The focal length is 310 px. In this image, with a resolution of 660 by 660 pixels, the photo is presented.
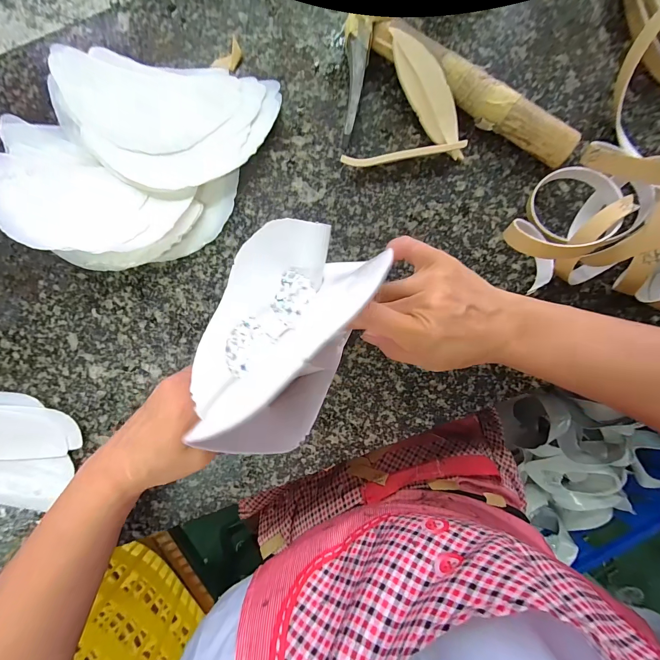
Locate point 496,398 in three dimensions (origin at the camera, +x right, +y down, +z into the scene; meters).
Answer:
(0.137, 0.056, 0.255)

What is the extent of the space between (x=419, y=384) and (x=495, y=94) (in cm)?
21.6

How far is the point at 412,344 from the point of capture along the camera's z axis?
7.59 inches

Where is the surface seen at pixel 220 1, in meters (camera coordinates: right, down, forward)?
(-0.081, -0.241, 0.228)

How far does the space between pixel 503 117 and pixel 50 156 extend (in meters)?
0.33

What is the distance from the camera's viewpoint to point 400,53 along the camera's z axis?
211 millimetres

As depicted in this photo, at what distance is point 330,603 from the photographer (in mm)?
184

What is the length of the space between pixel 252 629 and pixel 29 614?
127mm

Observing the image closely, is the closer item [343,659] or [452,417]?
[343,659]

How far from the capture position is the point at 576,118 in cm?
23.9

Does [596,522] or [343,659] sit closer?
[343,659]

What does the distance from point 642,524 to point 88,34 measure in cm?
130.5

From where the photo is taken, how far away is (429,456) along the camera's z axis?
1.081 feet

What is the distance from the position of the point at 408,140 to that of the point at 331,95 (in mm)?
67

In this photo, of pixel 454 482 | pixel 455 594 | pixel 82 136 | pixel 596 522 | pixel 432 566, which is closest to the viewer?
pixel 455 594

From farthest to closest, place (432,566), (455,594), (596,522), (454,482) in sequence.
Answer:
(596,522) → (454,482) → (432,566) → (455,594)

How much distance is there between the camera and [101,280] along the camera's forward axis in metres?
0.24

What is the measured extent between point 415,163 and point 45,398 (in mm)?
346

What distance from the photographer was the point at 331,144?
23.8 centimetres

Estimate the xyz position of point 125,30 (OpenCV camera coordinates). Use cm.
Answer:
(-15.0, -22.0, 22.8)

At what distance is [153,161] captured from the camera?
0.726ft

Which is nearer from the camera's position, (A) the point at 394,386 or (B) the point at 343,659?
(B) the point at 343,659

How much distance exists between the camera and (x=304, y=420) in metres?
0.20
